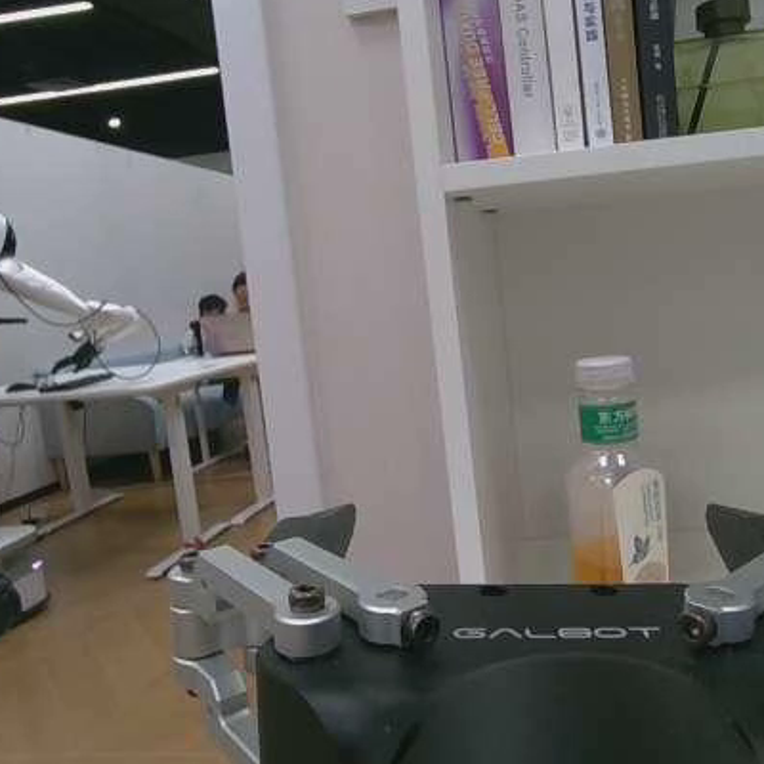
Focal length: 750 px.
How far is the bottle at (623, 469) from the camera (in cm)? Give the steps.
Actual size ≈ 5.9 cm
Endpoints: (570, 473), (655, 468)
Apparent size = sqrt((655 - 570)^2 + (473 - 468)^2) = 85 px
Distance = focal length * actual size / apparent size = 750 * 5.9 / 85 = 52.1 cm
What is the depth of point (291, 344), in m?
0.776
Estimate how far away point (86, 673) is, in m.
2.158
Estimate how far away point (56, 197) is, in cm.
454.2
